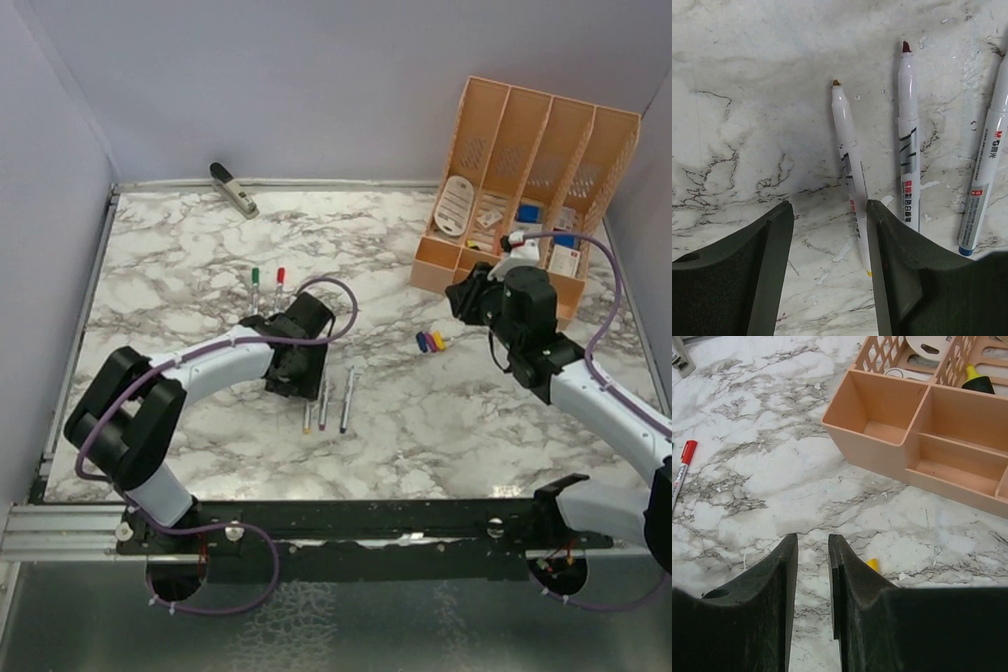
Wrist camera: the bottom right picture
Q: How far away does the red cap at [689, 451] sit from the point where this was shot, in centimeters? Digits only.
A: 43.2
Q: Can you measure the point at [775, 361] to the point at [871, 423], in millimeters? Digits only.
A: 213
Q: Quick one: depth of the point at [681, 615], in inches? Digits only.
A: 1.3
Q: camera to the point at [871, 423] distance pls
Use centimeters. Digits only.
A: 35.0
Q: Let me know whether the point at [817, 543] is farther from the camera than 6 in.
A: yes
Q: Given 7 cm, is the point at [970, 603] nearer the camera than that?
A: yes
